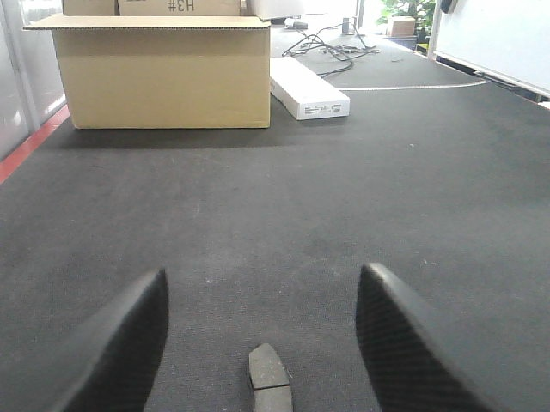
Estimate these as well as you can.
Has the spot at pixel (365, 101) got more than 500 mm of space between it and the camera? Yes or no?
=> yes
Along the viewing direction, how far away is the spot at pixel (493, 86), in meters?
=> It's about 1.334 m away.
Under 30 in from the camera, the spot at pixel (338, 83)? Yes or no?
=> no
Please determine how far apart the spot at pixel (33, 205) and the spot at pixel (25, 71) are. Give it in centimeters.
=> That's roughly 47.8 cm.
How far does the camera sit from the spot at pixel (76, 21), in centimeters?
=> Depth: 85.6 cm.
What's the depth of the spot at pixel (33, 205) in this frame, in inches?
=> 26.7 in from the camera.
